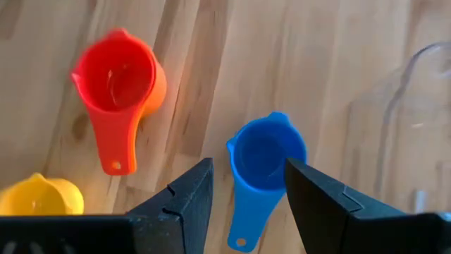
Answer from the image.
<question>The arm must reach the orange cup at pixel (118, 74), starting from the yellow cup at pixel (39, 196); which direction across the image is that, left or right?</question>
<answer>Right</answer>
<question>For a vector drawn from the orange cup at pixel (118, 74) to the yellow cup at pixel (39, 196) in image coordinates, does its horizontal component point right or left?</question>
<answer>Left</answer>
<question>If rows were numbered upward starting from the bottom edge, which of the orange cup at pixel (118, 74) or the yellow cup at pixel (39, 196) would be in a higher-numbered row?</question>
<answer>The orange cup</answer>
